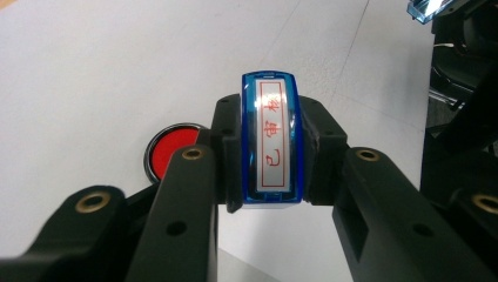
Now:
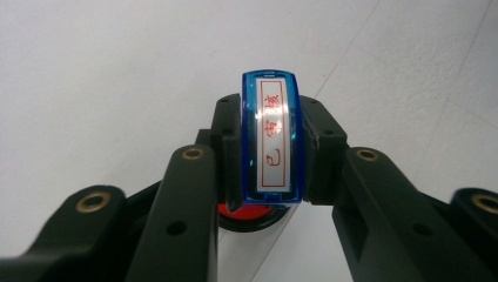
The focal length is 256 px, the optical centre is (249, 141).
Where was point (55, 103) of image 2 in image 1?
[37, 127]
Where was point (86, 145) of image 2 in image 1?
[64, 153]
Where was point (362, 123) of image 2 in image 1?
hidden
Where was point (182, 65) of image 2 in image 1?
[135, 89]
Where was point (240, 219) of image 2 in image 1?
hidden
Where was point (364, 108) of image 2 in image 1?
hidden
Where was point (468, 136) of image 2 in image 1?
[350, 115]
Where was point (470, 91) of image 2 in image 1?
[349, 84]
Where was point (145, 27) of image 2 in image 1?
[104, 66]
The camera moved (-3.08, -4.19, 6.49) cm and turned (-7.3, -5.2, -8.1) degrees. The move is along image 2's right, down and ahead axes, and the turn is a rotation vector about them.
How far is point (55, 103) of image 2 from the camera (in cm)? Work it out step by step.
In image 1: (37, 127)
Lens distortion: small
With the camera's turn undone = (37, 127) rotated by (7.3, 5.2, 8.1) degrees = (76, 69)
Shift in y = 69 - 103 = -34 px
Pixels from centre = 69 - 141 = -72 px
Depth = (focal length * move down - pixels from centre * move ahead) / shift = (256 * (-4.19) - (-72) * 6.49) / (-34) = (-1072.64 - (-467.28)) / (-34) = -605.36 / (-34) = 17.8 cm
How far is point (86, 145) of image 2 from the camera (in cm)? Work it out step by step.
In image 1: (64, 153)
Lens distortion: small
With the camera's turn undone = (64, 153) rotated by (7.3, 5.2, 8.1) degrees = (98, 97)
Shift in y = 97 - 145 = -48 px
Pixels from centre = 97 - 141 = -44 px
Depth = (focal length * move down - pixels from centre * move ahead) / shift = (256 * (-4.19) - (-44) * 6.49) / (-48) = (-1072.64 - (-285.56)) / (-48) = -787.08 / (-48) = 16.4 cm
